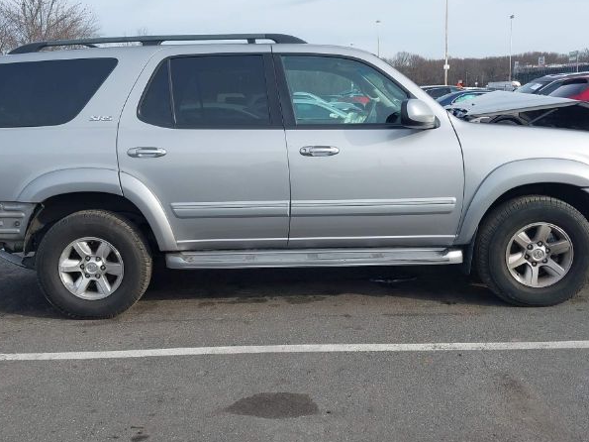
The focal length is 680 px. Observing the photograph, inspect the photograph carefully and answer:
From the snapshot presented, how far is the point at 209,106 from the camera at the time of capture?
195 inches

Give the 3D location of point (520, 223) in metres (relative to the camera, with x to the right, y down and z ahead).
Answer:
(1.63, 0.02, 5.00)

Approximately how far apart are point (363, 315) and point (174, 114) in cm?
202

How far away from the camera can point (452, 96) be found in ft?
65.4

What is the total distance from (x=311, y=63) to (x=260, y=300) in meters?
1.89

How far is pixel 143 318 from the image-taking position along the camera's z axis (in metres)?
5.10

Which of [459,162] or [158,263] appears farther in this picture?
[158,263]

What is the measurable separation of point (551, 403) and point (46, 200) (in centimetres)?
355

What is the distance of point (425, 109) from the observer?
4.75 m

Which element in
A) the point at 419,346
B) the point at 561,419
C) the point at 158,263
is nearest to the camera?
the point at 561,419

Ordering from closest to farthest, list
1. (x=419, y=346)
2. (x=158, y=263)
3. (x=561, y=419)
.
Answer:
(x=561, y=419) → (x=419, y=346) → (x=158, y=263)

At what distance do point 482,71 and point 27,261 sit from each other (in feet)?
246

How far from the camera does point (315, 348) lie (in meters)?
4.47

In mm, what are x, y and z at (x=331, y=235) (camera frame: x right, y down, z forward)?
(267, 105, 5024)

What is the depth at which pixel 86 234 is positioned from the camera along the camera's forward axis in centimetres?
490

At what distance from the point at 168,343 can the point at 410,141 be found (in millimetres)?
2204

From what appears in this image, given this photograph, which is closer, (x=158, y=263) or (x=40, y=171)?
(x=40, y=171)

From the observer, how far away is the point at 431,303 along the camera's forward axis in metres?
5.32

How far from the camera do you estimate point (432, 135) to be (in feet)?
16.2

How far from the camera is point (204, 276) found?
618cm

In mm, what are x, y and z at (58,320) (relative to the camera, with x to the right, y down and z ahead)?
(-1778, 751, 5089)

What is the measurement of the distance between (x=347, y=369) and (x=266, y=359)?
0.52m
